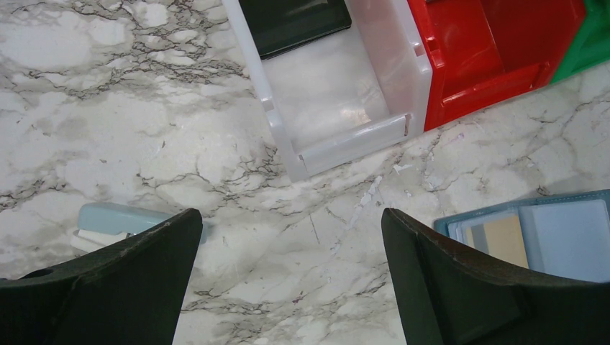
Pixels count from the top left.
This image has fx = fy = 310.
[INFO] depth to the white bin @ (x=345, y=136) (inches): 9.6
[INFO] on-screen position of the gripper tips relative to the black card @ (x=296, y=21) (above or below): below
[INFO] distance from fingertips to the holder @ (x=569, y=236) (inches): 10.7
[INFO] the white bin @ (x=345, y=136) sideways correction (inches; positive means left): -1.5
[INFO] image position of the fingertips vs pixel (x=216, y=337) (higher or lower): higher
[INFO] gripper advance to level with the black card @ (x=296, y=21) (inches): 8.0
